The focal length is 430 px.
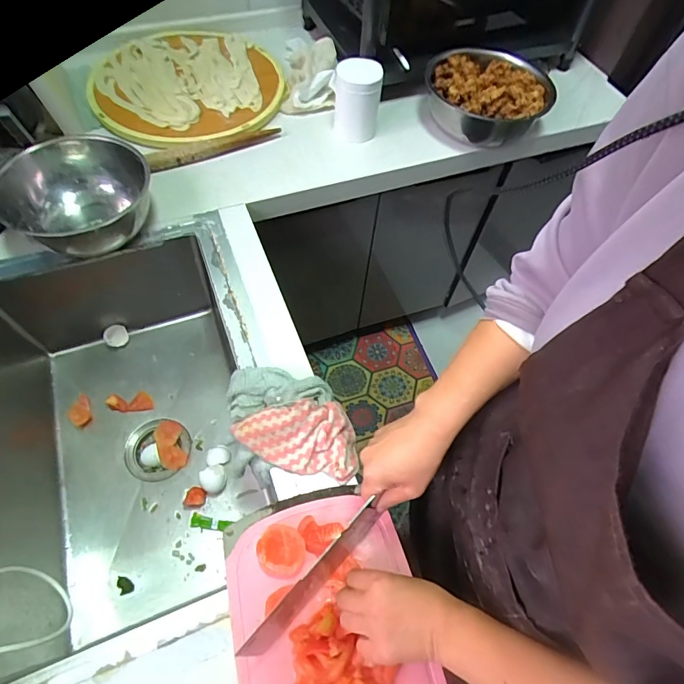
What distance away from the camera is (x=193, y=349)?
86.6cm

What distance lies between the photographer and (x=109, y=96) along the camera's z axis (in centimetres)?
85.7

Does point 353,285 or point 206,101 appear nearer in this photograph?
point 206,101

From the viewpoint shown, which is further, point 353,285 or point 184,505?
point 353,285

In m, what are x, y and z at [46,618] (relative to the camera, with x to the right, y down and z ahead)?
(-0.393, 0.367, 0.577)

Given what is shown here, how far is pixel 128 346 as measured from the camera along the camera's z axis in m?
0.844

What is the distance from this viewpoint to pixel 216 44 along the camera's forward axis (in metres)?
0.994

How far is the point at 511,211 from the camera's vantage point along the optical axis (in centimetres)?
117.1

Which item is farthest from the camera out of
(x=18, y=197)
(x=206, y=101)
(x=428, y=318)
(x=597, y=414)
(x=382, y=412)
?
(x=428, y=318)

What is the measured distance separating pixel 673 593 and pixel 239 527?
1.426 feet

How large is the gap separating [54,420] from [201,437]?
0.843ft

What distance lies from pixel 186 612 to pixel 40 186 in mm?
636

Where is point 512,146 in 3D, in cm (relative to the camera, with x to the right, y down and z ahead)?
(35.3, -40.5, 89.9)

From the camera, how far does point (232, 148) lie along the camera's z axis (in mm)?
845

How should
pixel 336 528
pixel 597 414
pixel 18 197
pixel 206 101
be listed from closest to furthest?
pixel 597 414, pixel 336 528, pixel 18 197, pixel 206 101

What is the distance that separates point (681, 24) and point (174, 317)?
1234 mm

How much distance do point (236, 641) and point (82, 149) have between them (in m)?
0.745

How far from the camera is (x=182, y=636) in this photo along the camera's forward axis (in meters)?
0.462

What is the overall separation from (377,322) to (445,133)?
2.160 feet

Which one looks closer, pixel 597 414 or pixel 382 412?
pixel 597 414

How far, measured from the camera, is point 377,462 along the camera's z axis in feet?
1.406

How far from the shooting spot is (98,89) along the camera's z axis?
2.841 feet

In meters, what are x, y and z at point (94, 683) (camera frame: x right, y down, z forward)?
(-0.250, 0.345, 0.438)
